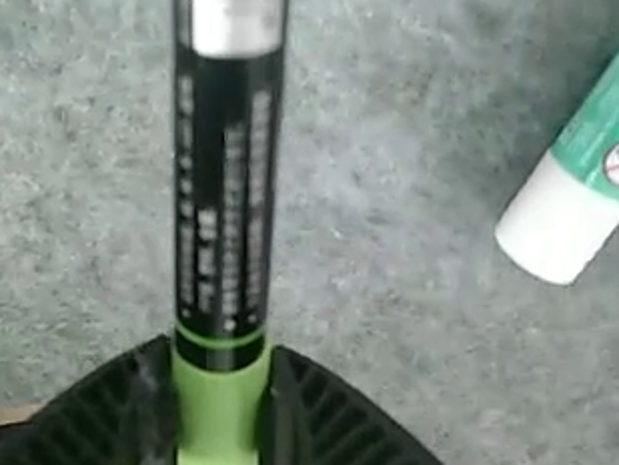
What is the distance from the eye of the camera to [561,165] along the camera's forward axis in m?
0.18

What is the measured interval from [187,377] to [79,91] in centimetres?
8.8

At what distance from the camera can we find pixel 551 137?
0.19 meters

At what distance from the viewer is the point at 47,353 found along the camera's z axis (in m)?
0.22

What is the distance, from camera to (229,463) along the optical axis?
0.418 feet

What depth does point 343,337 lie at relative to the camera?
217mm

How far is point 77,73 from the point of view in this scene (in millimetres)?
184

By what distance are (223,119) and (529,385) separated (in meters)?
0.15

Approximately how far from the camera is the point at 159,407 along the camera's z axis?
0.12 meters

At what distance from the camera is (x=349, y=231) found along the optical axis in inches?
7.97

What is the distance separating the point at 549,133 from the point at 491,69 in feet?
0.06

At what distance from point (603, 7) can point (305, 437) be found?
0.360ft

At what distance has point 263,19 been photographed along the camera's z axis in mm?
91

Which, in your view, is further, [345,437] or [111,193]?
[111,193]

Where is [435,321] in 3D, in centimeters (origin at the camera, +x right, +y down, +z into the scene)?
(3.0, 2.1, 21.5)

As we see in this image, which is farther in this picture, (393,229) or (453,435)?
(453,435)

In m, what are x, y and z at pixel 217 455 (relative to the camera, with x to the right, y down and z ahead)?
(-0.013, 0.031, 0.126)

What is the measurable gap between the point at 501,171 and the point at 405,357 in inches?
2.11

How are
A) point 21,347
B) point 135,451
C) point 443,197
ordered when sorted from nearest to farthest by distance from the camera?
point 135,451, point 443,197, point 21,347

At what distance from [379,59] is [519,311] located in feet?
0.23

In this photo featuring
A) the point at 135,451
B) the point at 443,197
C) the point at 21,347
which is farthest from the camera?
the point at 21,347

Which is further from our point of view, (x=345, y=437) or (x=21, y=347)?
(x=21, y=347)

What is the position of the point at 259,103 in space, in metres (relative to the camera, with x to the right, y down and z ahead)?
(-0.005, -0.014, 0.095)
